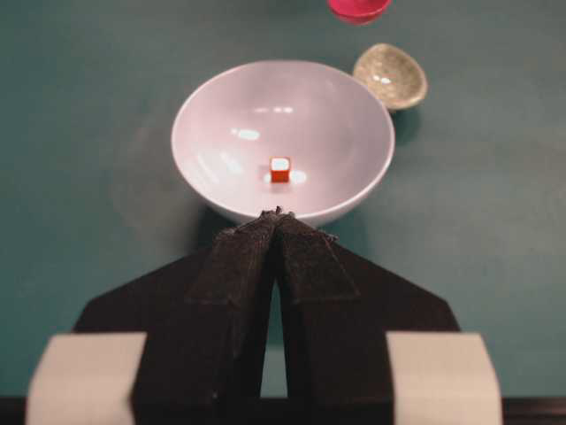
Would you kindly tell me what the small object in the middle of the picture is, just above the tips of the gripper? A small red-orange cube
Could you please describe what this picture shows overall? A dark gripper with pale blocks on its sides reaches in from the bottom of the picture, over a dark greenish surface. In front of it is a wide, pale bowl with a small red-orange cube inside. Beyond that are a small speckled beige bowl and part of a bright pink-red one at the top edge.
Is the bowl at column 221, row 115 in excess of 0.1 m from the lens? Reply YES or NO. YES.
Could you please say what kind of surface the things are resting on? A flat, dark greenish surface
